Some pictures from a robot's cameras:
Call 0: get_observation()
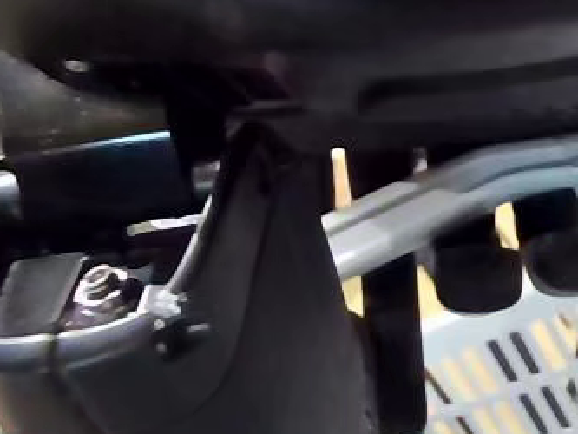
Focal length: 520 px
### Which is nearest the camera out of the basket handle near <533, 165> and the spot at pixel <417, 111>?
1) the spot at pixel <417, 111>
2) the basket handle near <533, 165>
1

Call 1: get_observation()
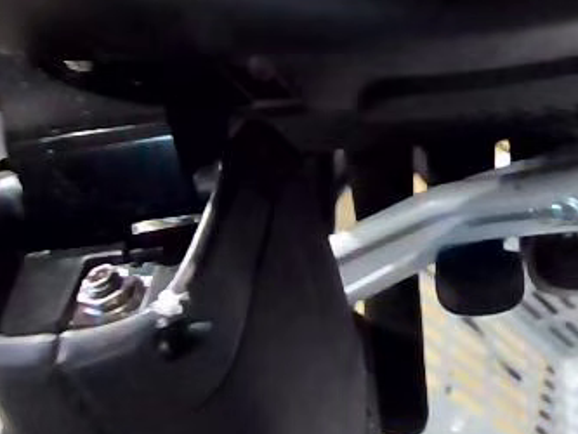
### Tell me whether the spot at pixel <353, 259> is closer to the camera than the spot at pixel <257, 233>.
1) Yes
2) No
2

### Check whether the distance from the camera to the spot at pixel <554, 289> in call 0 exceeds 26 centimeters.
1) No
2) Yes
1

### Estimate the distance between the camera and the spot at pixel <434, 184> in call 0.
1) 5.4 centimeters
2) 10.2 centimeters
2

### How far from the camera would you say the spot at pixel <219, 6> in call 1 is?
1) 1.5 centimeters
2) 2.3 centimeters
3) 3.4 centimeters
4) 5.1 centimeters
4

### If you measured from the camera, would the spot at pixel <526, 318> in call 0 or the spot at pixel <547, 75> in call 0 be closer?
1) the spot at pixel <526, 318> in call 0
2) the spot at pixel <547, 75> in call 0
2

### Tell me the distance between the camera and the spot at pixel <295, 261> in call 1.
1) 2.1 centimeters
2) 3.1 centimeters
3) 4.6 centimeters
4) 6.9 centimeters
4

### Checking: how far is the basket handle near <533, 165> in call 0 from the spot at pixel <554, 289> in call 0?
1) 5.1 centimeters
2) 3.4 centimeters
2

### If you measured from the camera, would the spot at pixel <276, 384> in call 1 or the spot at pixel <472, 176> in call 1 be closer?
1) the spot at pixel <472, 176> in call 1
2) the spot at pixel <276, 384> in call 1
2

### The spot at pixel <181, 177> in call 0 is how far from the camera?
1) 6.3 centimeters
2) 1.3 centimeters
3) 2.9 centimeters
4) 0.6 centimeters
1

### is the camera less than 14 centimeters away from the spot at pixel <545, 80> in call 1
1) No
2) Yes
2

